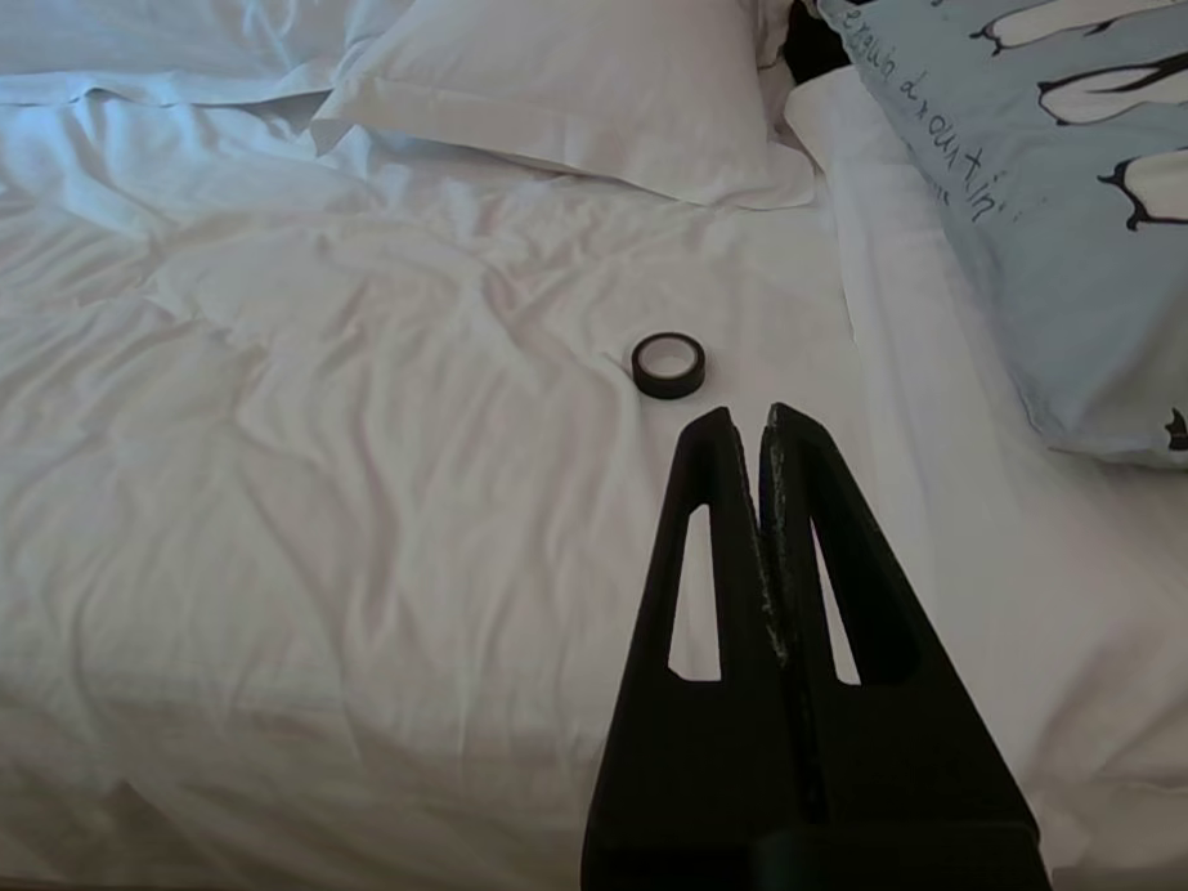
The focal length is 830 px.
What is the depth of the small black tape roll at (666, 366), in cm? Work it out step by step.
True size ≈ 5.5 cm
Edges: (631, 366), (705, 366)
Size in pixels = 705 - 631 = 74 px
Distance = focal length * true size / size in pixels = 830 * 5.5 / 74 = 61.7 cm
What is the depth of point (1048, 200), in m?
0.448
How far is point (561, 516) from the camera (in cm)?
51.6
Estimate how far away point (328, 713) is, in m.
0.444
